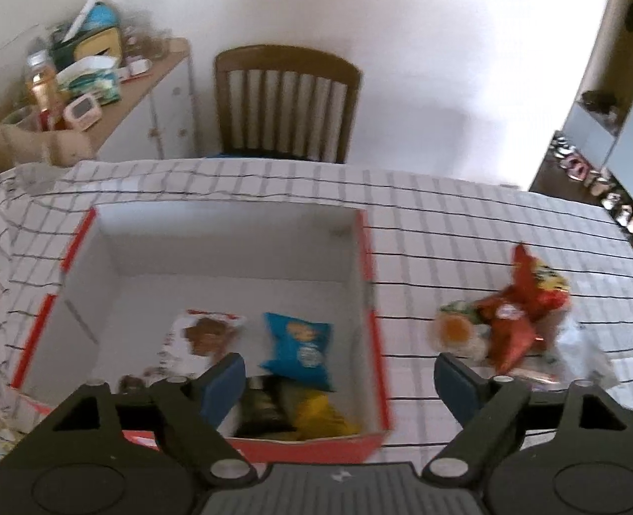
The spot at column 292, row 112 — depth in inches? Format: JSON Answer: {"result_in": 41.7}
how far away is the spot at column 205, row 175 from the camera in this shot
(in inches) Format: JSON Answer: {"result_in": 20.6}
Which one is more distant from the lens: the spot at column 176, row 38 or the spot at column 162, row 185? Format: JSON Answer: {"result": "spot at column 176, row 38"}
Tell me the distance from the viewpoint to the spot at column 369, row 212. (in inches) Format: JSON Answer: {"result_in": 19.3}
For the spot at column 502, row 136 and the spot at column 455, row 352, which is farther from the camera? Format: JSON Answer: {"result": "spot at column 502, row 136"}
